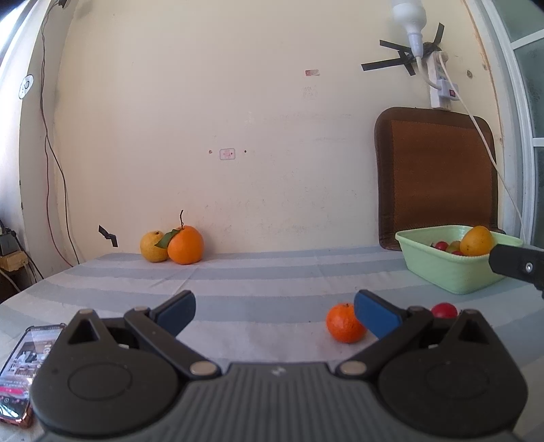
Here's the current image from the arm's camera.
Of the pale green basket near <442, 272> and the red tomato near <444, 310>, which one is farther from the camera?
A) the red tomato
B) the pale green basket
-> B
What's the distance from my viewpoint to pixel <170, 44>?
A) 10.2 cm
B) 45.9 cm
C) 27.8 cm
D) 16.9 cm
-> B
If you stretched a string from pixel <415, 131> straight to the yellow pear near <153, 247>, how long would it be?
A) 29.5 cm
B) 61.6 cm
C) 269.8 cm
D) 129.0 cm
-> B
